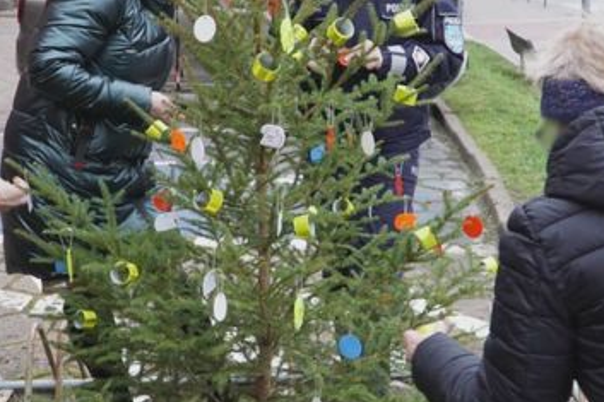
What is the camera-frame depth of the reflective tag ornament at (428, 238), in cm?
254.3
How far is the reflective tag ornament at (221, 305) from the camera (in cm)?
222.3
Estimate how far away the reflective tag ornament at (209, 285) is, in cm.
225.0
